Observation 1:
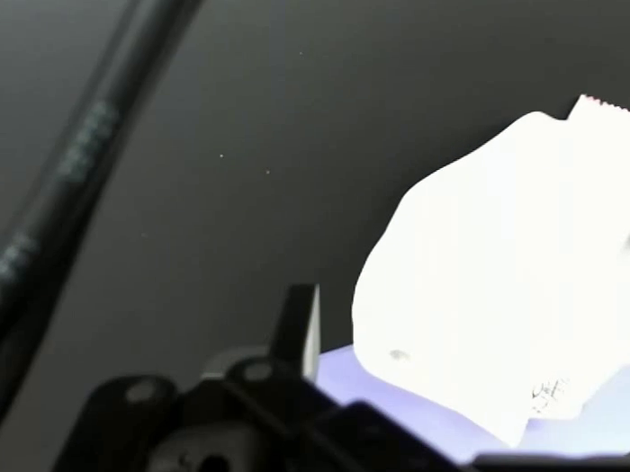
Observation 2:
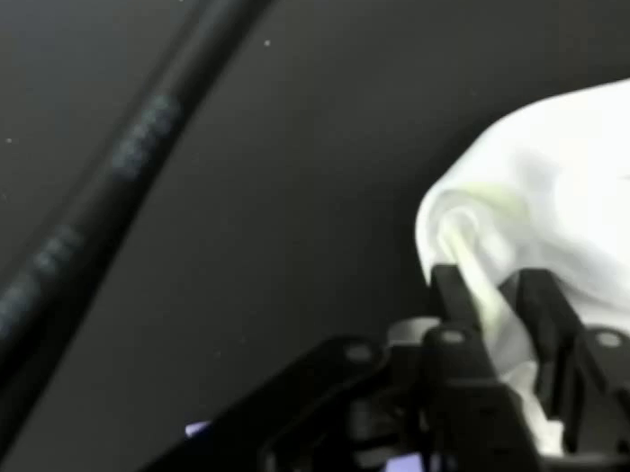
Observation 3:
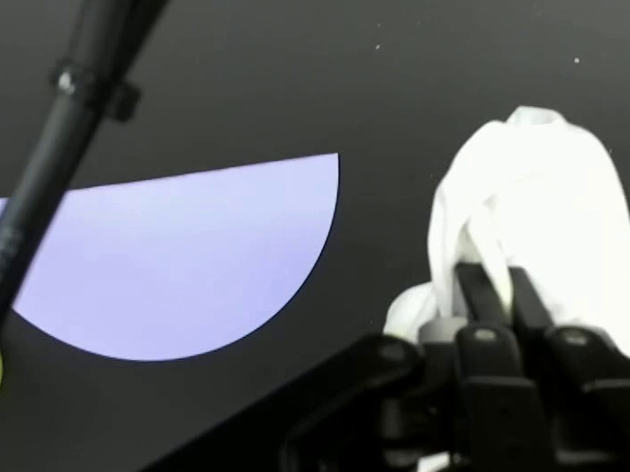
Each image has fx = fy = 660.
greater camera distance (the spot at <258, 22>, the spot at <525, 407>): spot at <258, 22>
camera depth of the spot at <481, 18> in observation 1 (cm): 27.5
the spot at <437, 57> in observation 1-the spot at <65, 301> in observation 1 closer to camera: spot at <437, 57> in observation 1
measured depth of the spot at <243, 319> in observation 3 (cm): 44.8
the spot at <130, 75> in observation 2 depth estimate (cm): 17.2
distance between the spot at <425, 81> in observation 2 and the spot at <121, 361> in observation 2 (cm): 12.0
